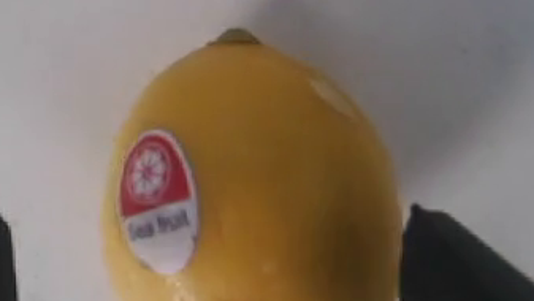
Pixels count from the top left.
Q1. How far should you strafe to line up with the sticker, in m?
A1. left by 0.008 metres

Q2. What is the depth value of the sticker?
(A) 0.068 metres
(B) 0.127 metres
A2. B

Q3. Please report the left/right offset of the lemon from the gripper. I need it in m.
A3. right by 0.007 metres

